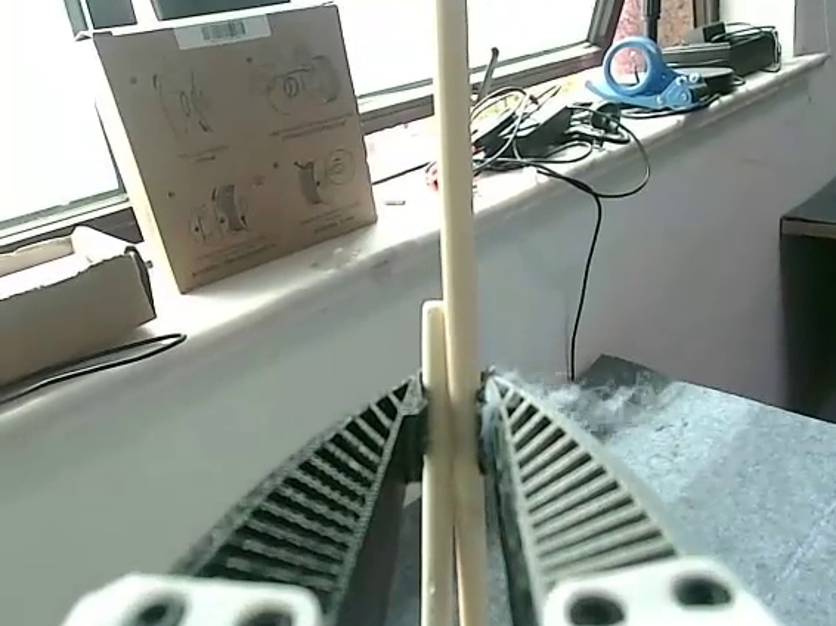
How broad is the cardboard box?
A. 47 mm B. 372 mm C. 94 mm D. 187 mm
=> D
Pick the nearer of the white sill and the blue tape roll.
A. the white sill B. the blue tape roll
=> A
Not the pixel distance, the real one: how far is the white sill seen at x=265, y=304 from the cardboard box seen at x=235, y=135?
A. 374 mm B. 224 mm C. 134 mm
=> C
